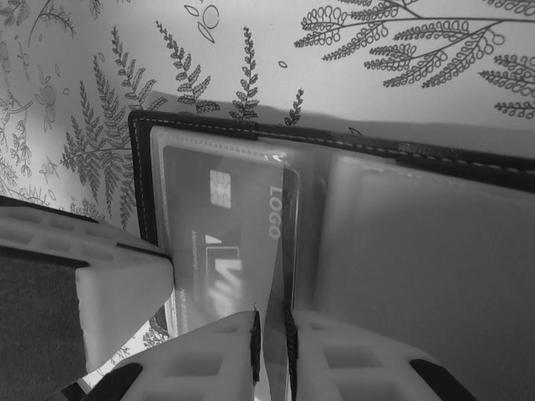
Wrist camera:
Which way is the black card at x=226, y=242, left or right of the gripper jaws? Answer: Left
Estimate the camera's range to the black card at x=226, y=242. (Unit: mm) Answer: 116 millimeters
